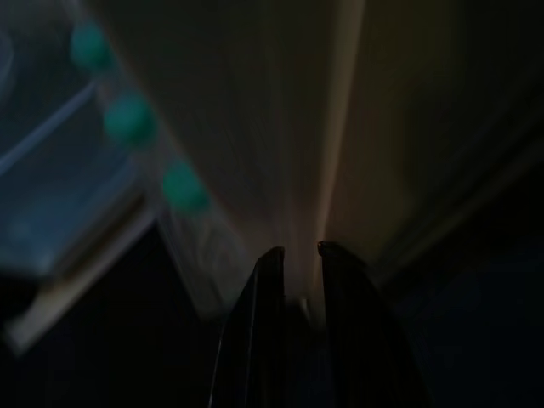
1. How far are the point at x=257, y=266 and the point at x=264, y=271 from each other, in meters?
That's roughly 0.003 meters.
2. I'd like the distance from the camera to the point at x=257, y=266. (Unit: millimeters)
I'd estimate 92 millimeters.
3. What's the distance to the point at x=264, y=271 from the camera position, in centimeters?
Around 8.9 centimeters.
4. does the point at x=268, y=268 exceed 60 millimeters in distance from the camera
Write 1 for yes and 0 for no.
1
